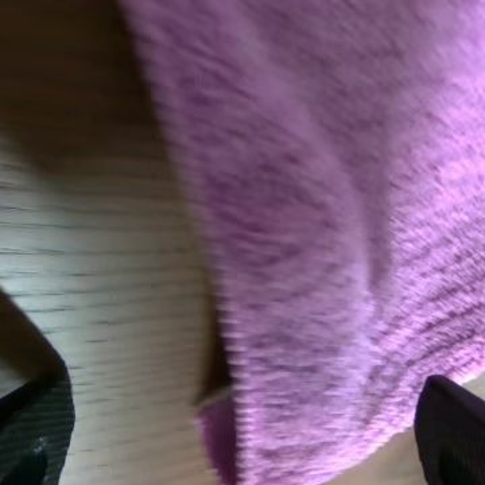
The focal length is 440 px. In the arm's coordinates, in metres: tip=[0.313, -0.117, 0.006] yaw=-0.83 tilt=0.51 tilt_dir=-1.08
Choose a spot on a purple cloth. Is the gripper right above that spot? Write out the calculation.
Purple cloth: pixel (418, 140)
Spot straight below the gripper: (200, 342)
Error right in the image ≈ 0.056 m
Error up in the image ≈ 0.045 m
Image right, in the arm's axes = (cos(yaw), sin(yaw)) = (cos(-0.83), sin(-0.83)) = (0.675, -0.738)
Image up, in the arm's axes = (-sin(yaw), cos(yaw)) = (0.738, 0.675)
Move = error right * image right + error up * image up = 0.056 * (0.675, -0.738) + 0.045 * (0.738, 0.675) = (0.071, -0.011) m
Goal = tip + move = (0.313, -0.117) + (0.071, -0.011) = (0.384, -0.128) m
Length of the move = sqrt(0.071^2 + (-0.011)^2) = 0.072 m
Lined up (within 0.02 m)? 0.072 >= 0.02, so no
